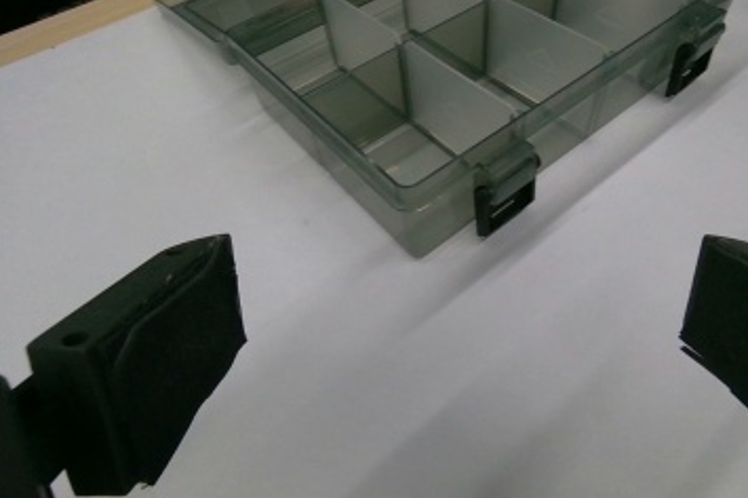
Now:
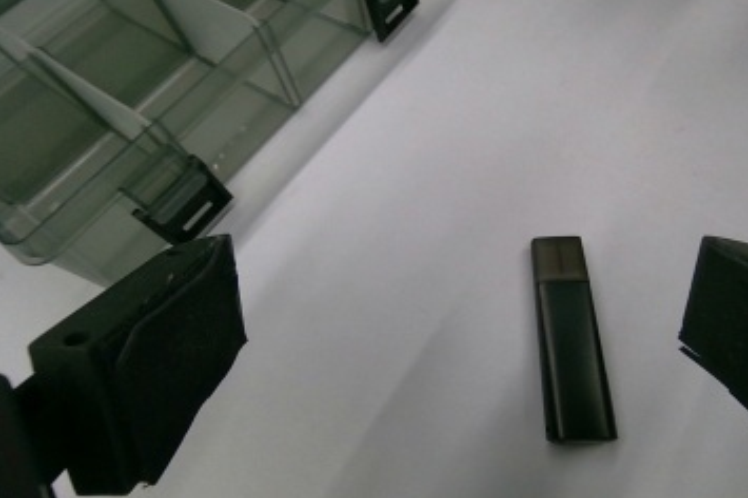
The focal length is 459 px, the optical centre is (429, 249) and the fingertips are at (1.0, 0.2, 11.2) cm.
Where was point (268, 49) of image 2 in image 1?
[603, 80]
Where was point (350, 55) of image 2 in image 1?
[634, 104]
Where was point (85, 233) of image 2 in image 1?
[441, 195]
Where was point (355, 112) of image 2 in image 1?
[641, 153]
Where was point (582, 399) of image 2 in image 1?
out of view
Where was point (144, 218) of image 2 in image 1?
[485, 196]
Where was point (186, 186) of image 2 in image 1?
[520, 178]
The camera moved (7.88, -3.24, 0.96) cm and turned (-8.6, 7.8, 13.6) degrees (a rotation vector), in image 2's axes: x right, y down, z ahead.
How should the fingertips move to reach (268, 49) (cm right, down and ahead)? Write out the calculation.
Match in image 1: (603, 80)
Lens distortion: small
Corrected for the turn = (603, 80) rotated by (8.6, -7.8, -13.6) degrees = (491, -26)
Disparity in x = 491 − 268 = 223 px
Pixels from centre = 491 − 429 = 62 px
Depth = (focal length × move right − pixels from centre × move ahead) / disparity = (459 × 7.88 − 62 × 0.96) / 223 = (3616.92 − 59.52) / 223 = 3557.4 / 223 = 16.0 cm
Right of the camera = (x − centre x) × depth / focal length = (268 − 429) × 16.0 / 459 = -5.6 cm
Down from the camera = (y − centre y) × depth / focal length = (49 − 249) × 16.0 / 459 = -7.0 cm
Offset = (right, down, depth) − fingertips = (-5.6, -7.0, 16.0) − (1.0, 0.2, 11.2) = (-6.6, -7.2, 4.8) cm
Between the fingers? no
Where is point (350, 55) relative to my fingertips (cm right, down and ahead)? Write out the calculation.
Match in image 1: (634, 104)
Lens distortion: small
Corrected for the turn = (634, 104) rotated by (8.6, -7.8, -13.6) degrees = (526, -6)
Disparity in x = 526 − 350 = 176 px
Pixels from centre = 526 − 429 = 97 px
Depth = (focal length × move right − pixels from centre × move ahead) / disparity = (459 × 7.88 − 97 × 0.96) / 176 = (3616.92 − 93.12) / 176 = 3523.8 / 176 = 20.0 cm
Right of the camera = (x − centre x) × depth / focal length = (350 − 429) × 20.0 / 459 = -3.4 cm
Down from the camera = (y − centre y) × depth / focal length = (55 − 249) × 20.0 / 459 = -8.5 cm
Offset = (right, down, depth) − fingertips = (-3.4, -8.5, 20.0) − (1.0, 0.2, 11.2) = (-4.4, -8.7, 8.8) cm
Between the fingers? no
